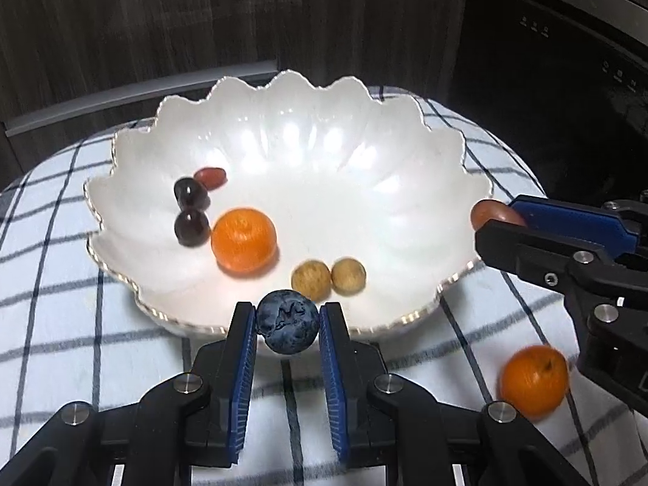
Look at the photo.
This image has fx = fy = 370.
The blueberry: how wide in inches? Just the number.
0.8
Which is more close to camera, the white scalloped bowl or the checked cloth?
checked cloth
Between the red fruit at x=211, y=177 and the checked cloth at x=48, y=352, how far is it in inches? Just the number.
7.7
